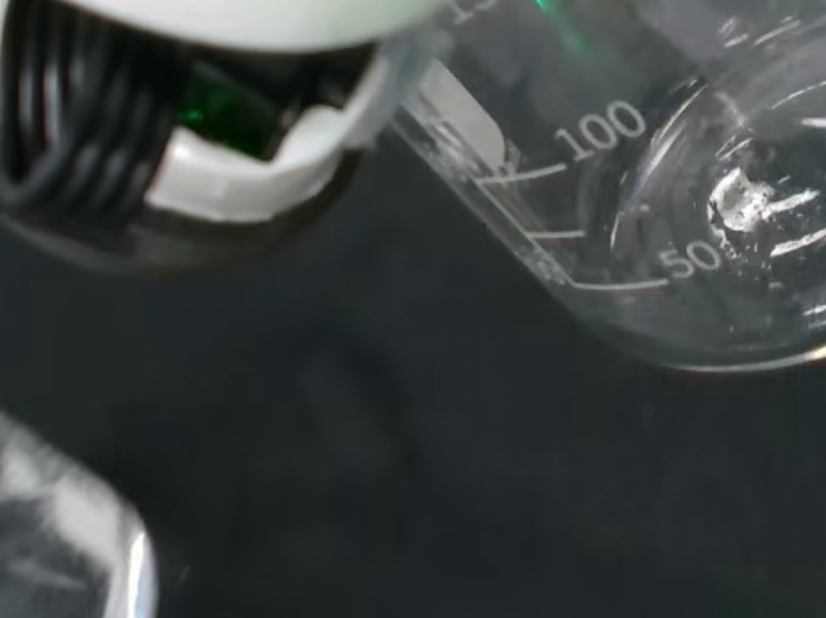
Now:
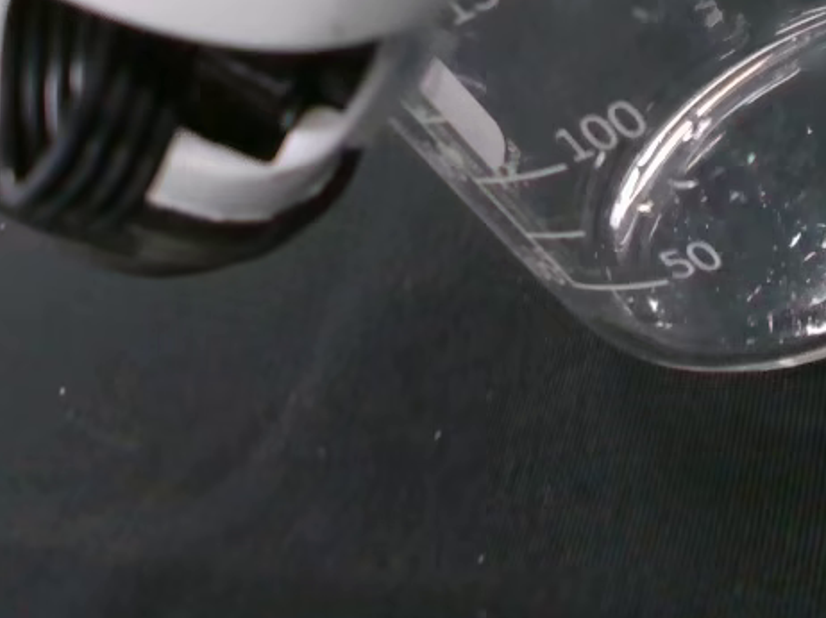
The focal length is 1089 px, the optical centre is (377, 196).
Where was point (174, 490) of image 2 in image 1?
[374, 167]
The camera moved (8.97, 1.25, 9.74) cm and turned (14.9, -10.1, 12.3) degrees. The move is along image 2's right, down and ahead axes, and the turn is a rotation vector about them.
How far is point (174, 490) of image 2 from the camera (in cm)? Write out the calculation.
Match in image 1: (374, 167)
Lens distortion: small
Without the rotation = (374, 167) rotated by (-14.9, 10.1, -12.3) degrees = (595, 435)
Parallax in x = 595 − 174 = 421 px
Pixels from centre = 595 − 377 = 218 px
Depth = (focal length × move right − pixels from centre × move ahead) / parallax = (1089 × 8.97 − 218 × 9.74) / 421 = (9768.33 − 2123.32) / 421 = 7645.01 / 421 = 18.2 cm
